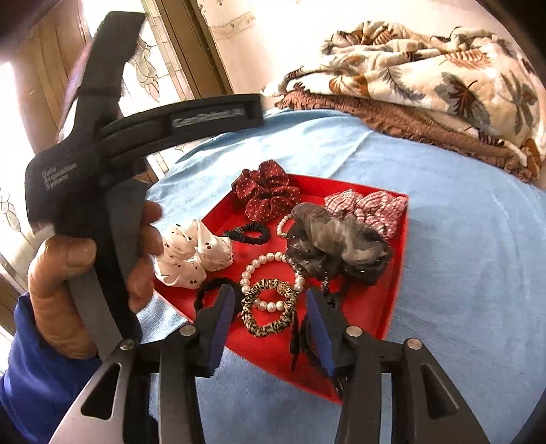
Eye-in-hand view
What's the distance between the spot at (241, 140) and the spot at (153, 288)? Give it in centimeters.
About 53.8 centimetres
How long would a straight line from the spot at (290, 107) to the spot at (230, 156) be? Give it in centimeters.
About 33.1 centimetres
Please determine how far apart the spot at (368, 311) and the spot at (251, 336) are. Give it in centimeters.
About 11.0 centimetres
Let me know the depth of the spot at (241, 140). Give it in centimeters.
About 55.7 centimetres
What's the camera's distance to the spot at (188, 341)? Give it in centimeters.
About 7.1 centimetres
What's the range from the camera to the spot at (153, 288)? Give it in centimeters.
About 11.7 centimetres
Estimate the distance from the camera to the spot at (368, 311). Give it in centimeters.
About 16.8 centimetres
